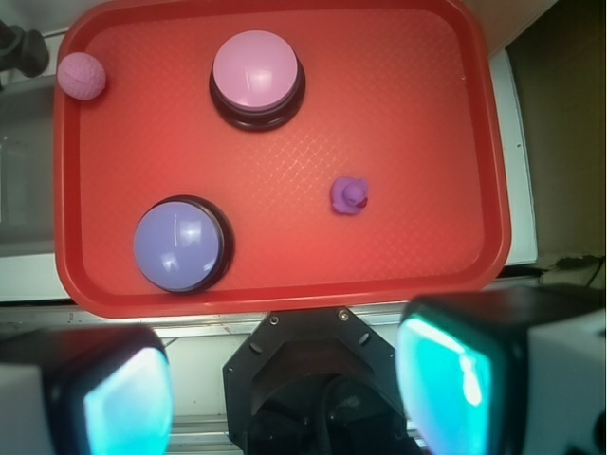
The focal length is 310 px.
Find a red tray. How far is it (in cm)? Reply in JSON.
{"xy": [445, 143], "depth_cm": 28.9}
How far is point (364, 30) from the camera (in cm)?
29.2
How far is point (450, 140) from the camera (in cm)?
28.9
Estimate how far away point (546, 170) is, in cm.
27.7
